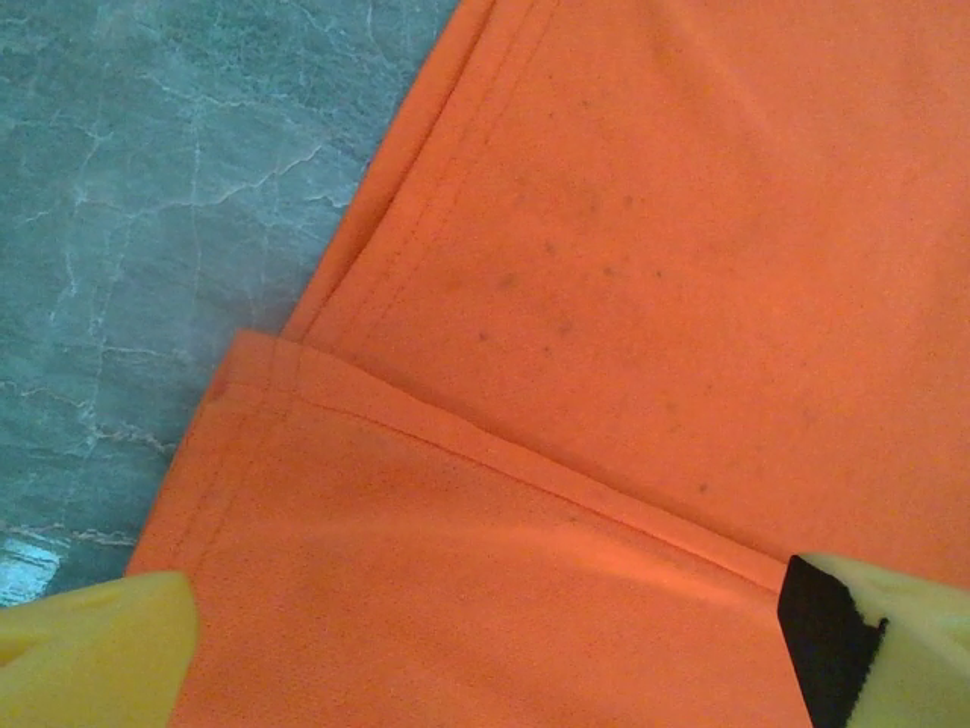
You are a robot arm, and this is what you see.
How far ahead of your fingertips is the orange t-shirt at 637,228, counting only the way the gripper faces? A rough figure will do.
=> 12 cm from the fingertips.
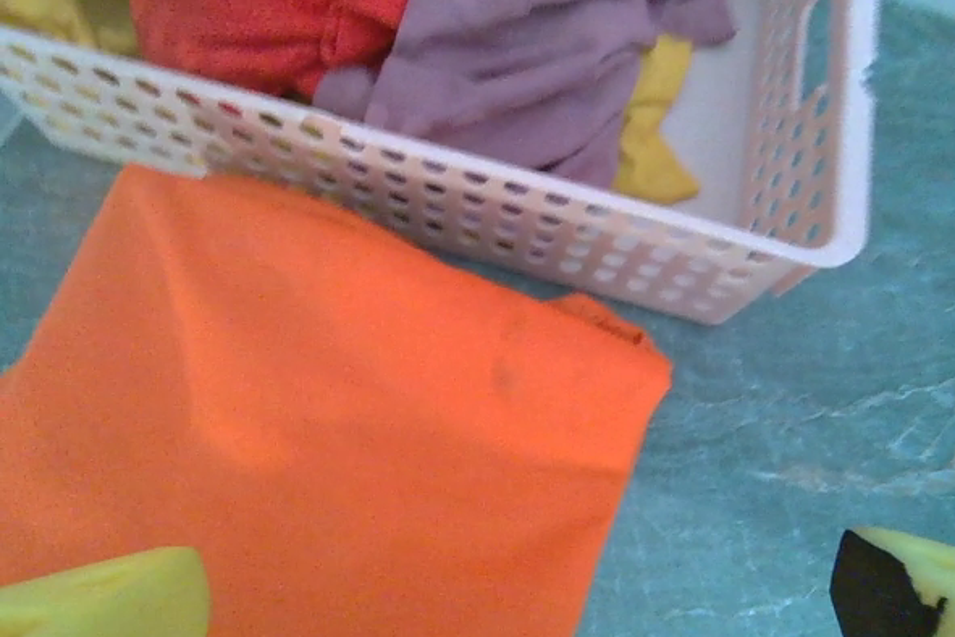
How far ahead of your fingertips is the basket at 711,261, counting only the way the gripper faces? A rough figure will do.
=> 15 cm from the fingertips.
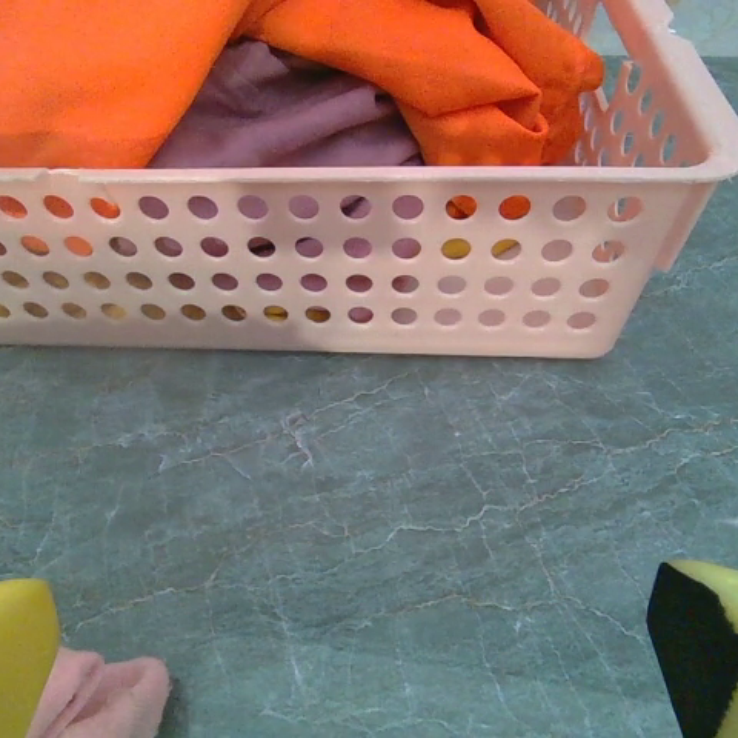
How far ahead of your fingertips is the orange cloth at 59,77, counting only the way the gripper faces? A rough figure will do.
=> 13 cm from the fingertips.
